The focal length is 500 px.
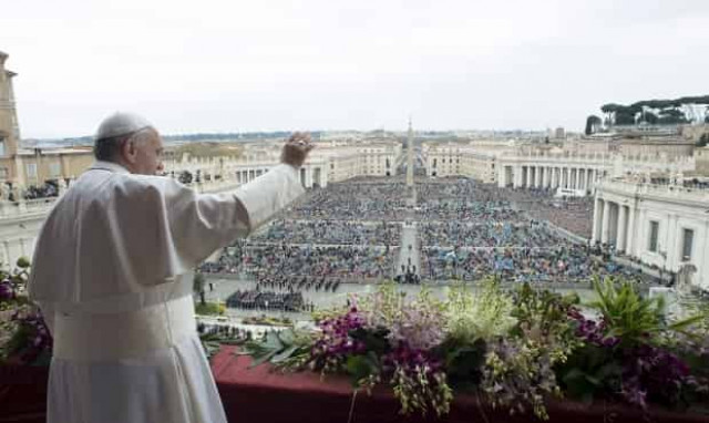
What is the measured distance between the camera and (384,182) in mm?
47750

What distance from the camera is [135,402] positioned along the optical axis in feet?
4.10

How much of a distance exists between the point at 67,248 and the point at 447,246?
16.4 metres

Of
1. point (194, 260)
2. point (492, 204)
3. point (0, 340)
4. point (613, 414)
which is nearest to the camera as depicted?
point (194, 260)

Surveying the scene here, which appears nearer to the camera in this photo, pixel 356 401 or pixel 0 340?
pixel 356 401

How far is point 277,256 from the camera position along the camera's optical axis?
606 inches

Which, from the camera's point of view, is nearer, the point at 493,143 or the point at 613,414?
the point at 613,414

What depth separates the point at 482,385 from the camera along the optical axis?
155 centimetres

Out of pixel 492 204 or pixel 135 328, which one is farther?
pixel 492 204

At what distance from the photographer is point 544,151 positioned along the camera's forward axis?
43.6m

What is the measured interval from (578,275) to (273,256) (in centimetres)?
852

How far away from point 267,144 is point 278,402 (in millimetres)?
56530

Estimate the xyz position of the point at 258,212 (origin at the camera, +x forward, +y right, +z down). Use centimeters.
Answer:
(119, -23, 0)

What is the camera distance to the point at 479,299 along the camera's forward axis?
1.74 meters

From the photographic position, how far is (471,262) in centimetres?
1398

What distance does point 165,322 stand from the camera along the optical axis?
1.29m

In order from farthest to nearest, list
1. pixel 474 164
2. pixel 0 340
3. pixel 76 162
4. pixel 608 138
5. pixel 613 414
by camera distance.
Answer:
pixel 474 164 → pixel 608 138 → pixel 76 162 → pixel 0 340 → pixel 613 414

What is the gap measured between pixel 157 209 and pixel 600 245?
62.8 feet

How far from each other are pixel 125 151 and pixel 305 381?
95cm

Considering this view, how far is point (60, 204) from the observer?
1259 mm

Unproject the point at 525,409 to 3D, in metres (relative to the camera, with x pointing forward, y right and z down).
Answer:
(1.55, 0.53, 0.61)

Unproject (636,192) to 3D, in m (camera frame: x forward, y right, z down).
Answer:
(17.78, 9.98, -0.69)

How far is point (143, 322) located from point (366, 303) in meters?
0.83
